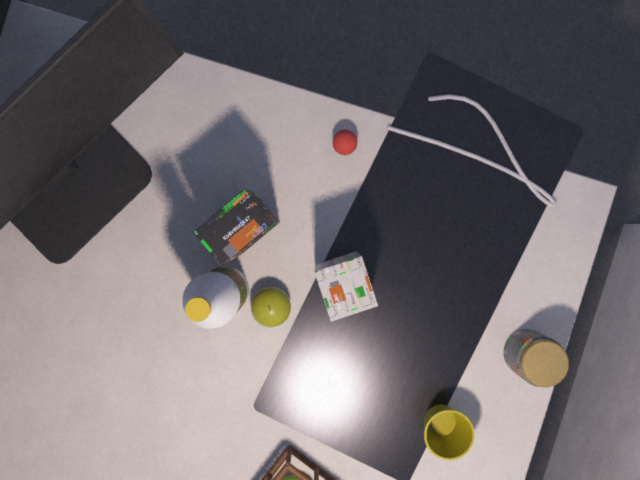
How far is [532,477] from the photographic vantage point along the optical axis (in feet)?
6.408

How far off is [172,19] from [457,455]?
120.8cm

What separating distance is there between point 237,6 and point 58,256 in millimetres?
864

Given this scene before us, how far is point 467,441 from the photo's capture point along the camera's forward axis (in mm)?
1257

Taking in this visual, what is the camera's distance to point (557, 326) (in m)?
1.328

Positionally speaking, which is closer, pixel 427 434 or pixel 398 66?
pixel 427 434

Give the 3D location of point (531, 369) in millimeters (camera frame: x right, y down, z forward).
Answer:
(308, 189, 1214)

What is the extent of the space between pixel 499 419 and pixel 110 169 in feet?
2.408

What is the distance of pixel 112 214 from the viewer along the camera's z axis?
131.4 cm

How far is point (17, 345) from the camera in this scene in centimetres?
132.9

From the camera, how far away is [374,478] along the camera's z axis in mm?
1334

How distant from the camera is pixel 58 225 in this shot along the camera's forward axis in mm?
1315

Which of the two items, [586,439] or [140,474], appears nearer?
[140,474]

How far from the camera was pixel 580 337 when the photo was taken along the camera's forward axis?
194.6cm

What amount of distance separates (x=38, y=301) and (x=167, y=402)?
0.261 meters

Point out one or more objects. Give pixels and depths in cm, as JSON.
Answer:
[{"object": "bottle", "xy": [215, 297], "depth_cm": 109.1}]

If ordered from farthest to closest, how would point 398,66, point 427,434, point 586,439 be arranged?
point 398,66, point 586,439, point 427,434

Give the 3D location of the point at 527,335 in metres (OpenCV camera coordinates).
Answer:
(0.315, 0.145, 1.265)
